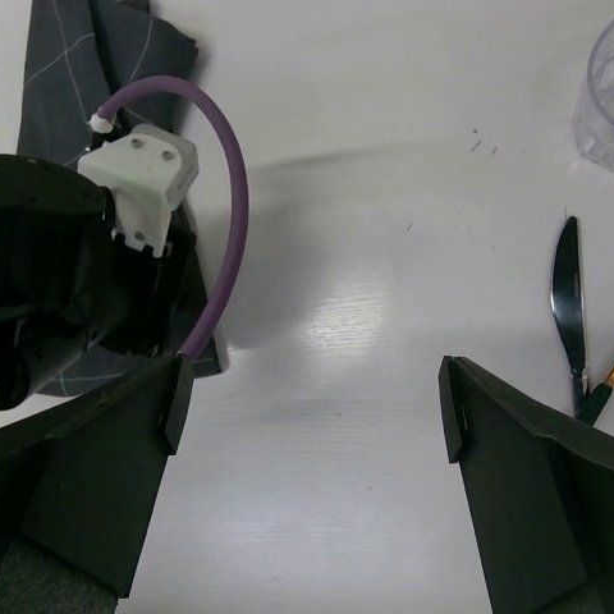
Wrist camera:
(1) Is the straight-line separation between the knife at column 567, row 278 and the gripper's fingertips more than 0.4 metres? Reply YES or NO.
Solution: NO
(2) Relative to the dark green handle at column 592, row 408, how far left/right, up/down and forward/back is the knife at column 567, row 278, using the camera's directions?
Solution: left: 0.01 metres / up: 0.09 metres / forward: 0.02 metres
